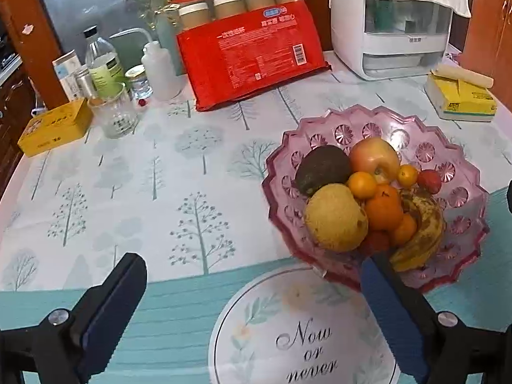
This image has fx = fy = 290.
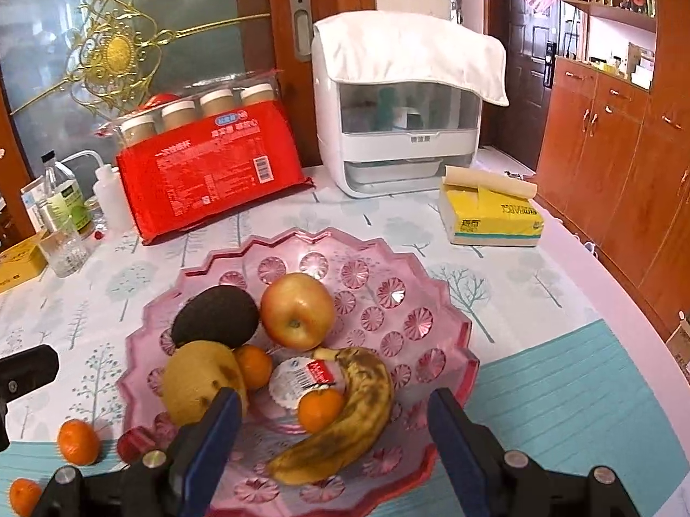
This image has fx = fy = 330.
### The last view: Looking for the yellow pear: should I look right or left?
Left.

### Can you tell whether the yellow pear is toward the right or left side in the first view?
Right.

